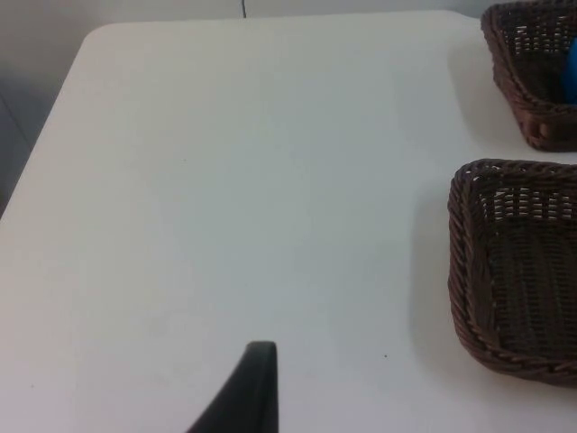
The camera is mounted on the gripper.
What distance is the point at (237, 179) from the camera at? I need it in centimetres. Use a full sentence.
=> Along the camera's viewing axis, the point at (237, 179) is 55.7 centimetres out.
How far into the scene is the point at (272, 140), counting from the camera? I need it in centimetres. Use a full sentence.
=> The point at (272, 140) lies at roughly 59.2 centimetres from the camera.
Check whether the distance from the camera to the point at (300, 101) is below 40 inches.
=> Yes.
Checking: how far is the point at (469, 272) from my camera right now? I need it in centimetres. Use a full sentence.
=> Measured from the camera, the point at (469, 272) is 39.4 centimetres away.
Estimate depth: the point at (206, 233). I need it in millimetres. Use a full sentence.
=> Relative to the camera, the point at (206, 233) sits at a depth of 514 millimetres.
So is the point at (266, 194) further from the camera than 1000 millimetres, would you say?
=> No.
